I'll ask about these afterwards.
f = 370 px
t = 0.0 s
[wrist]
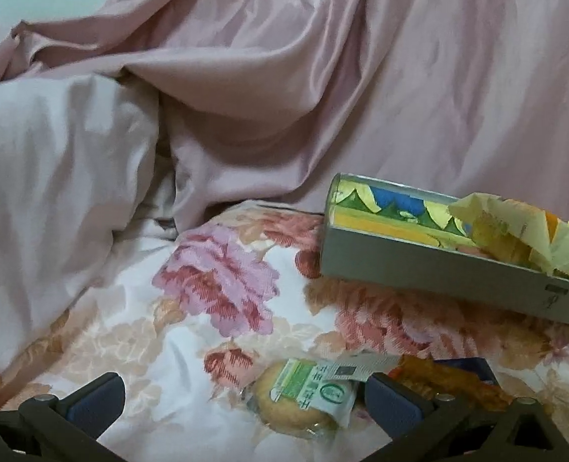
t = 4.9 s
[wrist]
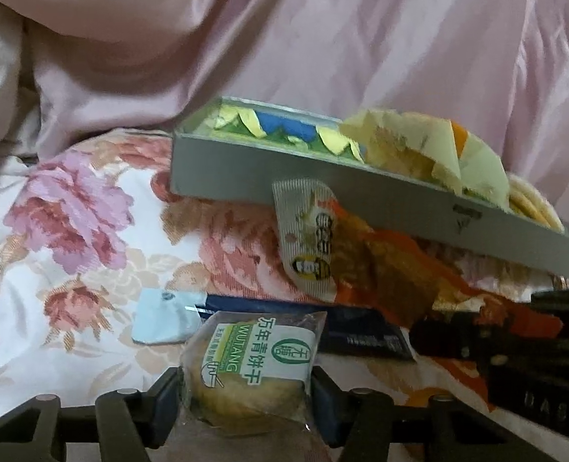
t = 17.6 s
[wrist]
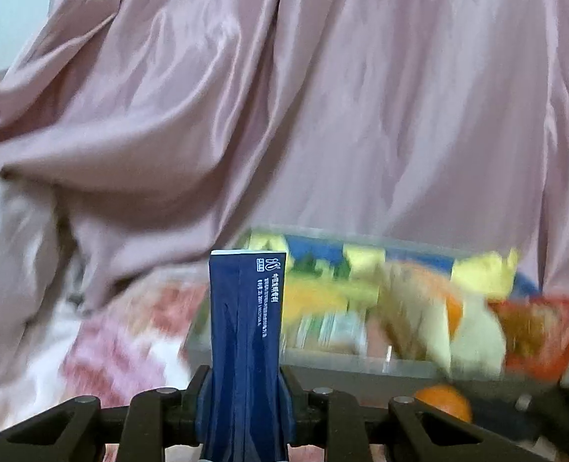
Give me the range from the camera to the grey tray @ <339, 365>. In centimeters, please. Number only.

21.3

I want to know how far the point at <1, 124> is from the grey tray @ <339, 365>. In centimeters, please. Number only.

44.7

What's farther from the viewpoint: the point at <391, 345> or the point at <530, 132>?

point at <530, 132>

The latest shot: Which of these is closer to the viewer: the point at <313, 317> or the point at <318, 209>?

point at <313, 317>

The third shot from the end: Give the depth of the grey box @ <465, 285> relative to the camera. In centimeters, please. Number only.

23.3

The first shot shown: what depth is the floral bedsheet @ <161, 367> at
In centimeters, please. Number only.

22.2

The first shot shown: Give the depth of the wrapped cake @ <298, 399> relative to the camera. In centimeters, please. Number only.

19.1

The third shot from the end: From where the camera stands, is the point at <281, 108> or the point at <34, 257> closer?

point at <34, 257>

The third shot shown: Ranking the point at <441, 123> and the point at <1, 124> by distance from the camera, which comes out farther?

point at <441, 123>

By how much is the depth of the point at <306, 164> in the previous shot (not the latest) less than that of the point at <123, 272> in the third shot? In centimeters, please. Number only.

17.3

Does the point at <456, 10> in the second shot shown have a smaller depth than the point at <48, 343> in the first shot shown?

no

